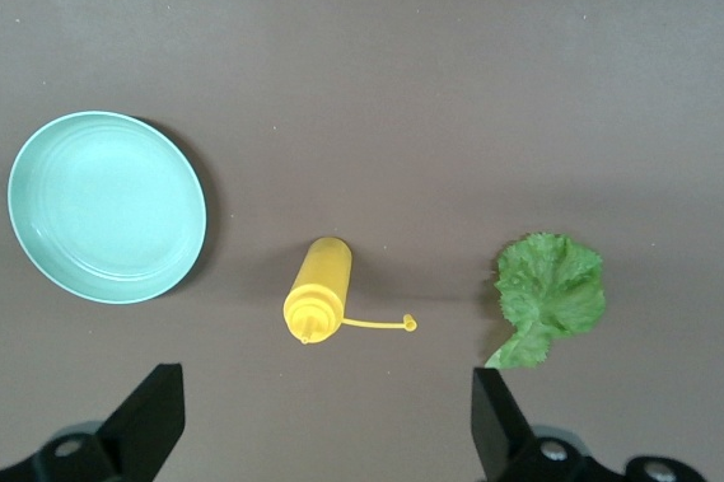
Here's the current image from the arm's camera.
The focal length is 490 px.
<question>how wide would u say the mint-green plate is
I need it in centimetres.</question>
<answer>19.8 cm</answer>
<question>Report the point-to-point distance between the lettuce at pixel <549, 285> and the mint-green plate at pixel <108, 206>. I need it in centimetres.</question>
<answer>46.4 cm</answer>
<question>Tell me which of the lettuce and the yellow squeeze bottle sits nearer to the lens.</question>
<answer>the yellow squeeze bottle</answer>
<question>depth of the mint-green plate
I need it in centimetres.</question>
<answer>50.5 cm</answer>
